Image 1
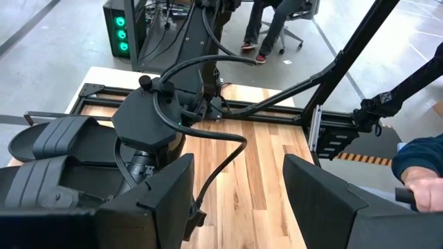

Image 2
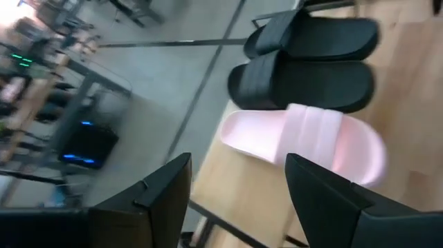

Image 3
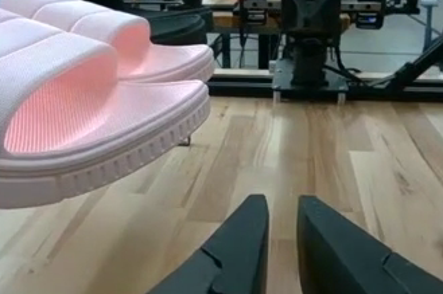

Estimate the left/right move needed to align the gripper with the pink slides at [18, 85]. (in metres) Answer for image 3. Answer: 0.097 meters left
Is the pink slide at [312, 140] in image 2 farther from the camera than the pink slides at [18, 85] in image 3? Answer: yes
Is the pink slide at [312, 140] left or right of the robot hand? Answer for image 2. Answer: right
